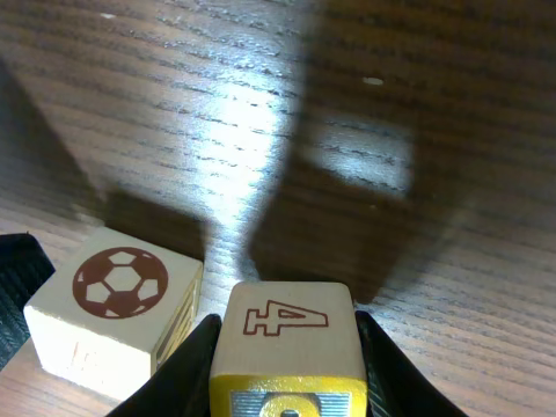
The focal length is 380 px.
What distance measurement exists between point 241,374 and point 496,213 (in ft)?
0.19

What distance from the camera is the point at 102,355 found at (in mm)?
86

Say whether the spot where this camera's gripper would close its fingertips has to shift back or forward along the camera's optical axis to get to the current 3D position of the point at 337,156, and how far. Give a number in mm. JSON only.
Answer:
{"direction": "back", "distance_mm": 21}

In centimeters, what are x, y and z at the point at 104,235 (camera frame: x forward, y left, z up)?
(9.9, 4.6, -0.7)

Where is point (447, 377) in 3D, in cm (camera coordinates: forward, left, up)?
(10.6, -4.8, -4.8)

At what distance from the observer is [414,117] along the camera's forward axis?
0.07 meters

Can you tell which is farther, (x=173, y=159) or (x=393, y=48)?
(x=173, y=159)

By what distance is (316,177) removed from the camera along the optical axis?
0.257 ft

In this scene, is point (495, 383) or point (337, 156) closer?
point (337, 156)

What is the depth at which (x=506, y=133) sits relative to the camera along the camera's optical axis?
0.210 feet

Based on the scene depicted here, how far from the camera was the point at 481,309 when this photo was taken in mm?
88

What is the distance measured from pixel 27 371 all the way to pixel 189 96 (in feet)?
0.59

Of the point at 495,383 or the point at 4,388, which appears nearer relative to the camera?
the point at 495,383

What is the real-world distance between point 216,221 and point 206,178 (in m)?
0.01

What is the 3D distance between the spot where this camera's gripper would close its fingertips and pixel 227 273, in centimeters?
2.3

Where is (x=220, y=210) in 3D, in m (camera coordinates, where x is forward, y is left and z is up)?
(0.090, 0.014, 0.000)

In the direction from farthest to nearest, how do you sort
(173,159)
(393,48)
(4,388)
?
(4,388) → (173,159) → (393,48)

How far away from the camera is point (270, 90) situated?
7.0cm

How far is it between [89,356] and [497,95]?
0.10m

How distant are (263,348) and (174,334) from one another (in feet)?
0.10

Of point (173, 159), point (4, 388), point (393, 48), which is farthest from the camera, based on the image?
point (4, 388)

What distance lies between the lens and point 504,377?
100mm

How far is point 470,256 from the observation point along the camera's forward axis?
0.08 metres

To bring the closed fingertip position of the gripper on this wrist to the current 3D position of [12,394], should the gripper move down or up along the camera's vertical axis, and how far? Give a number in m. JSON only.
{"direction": "down", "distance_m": 0.067}

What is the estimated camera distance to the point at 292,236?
0.293 feet

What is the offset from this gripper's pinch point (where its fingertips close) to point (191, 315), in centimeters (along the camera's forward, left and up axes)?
(1.0, 2.5, 0.5)
